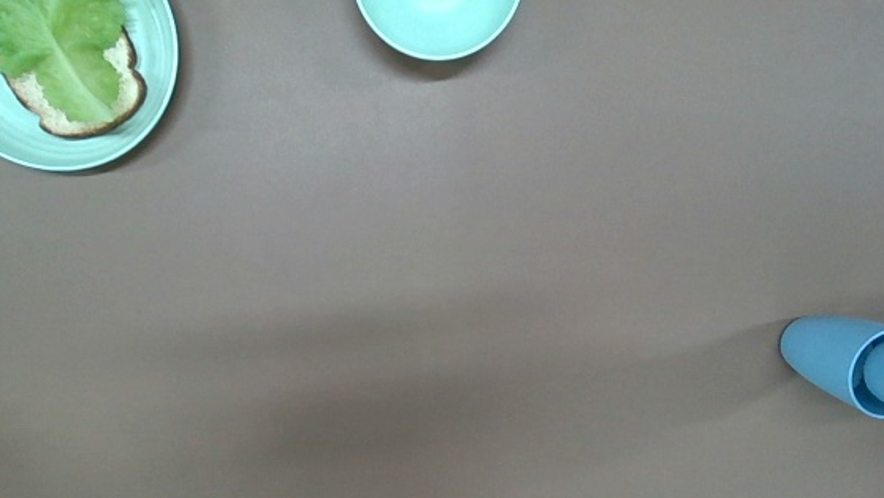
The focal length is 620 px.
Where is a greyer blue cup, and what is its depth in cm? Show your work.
Pixel: (849, 356)
Edges: (842, 317), (842, 400)
Apparent span = 400 - 317 = 83 px
True span ≈ 7.6 cm
Distance = focal length × true span / apparent span = 620 × 7.6 / 83 = 56.8 cm
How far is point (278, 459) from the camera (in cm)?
58.7
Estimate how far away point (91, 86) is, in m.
0.479
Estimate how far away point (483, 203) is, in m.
0.561
